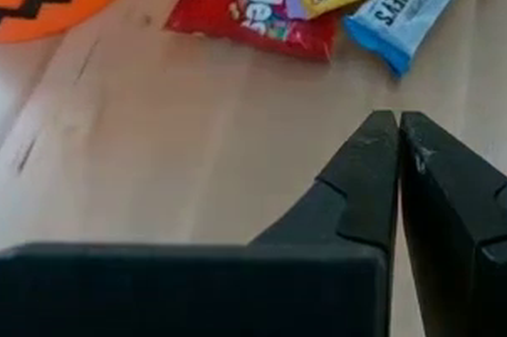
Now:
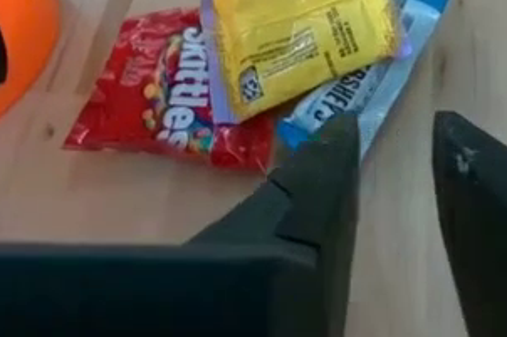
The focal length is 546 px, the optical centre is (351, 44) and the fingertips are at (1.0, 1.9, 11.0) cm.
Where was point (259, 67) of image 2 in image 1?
out of view
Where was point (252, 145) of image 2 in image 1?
[320, 37]
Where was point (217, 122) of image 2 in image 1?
[291, 17]
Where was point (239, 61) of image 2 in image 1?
out of view
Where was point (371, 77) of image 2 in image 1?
out of view
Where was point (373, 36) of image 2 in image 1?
out of view
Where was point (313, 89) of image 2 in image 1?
out of view
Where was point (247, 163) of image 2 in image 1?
[315, 53]
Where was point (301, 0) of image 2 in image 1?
out of view
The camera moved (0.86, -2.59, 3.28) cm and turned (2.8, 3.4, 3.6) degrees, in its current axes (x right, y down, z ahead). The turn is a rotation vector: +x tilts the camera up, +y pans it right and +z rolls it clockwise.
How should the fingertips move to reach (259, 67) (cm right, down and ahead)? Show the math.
Match in image 1: out of view, so can't triangulate
Estimated depth ≈ 19.8 cm
Right of the camera = (x − centre x) × depth / focal length = (259 − 351) × 19.8 / 546 = -3.3 cm
Down from the camera = (y − centre y) × depth / focal length = (67 − 44) × 19.8 / 546 = 0.8 cm
From the fingertips = (right, down, depth) − fingertips = (-3.3, 0.8, 19.8) − (1.0, 1.9, 11.0) = (-4.3, -1.1, 8.8) cm
Is that point where the fingertips would close? no
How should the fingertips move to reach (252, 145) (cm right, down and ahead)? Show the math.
Match in image 1: (320, 37)
Lens distortion: small
Without the rotation = (320, 37) rotated by (-2.8, -3.4, -3.6) degrees = (288, 67)
Disparity in y = 67 − 145 = -78 px
Pixels from centre = 67 − 44 = 23 px
Depth = (focal length × move down − pixels from centre × move ahead) / disparity = (546 × (-2.59) − 23 × 3.28) / (-78) = (-1414.14 − 75.44) / (-78) = -1489.58 / (-78) = 19.1 cm
Right of the camera = (x − centre x) × depth / focal length = (252 − 351) × 19.1 / 546 = -3.5 cm
Down from the camera = (y − centre y) × depth / focal length = (145 − 44) × 19.1 / 546 = 3.5 cm
From the fingertips = (right, down, depth) − fingertips = (-3.5, 3.5, 19.1) − (1.0, 1.9, 11.0) = (-4.5, 1.6, 8.1) cm
Is that point where the fingertips would close? no
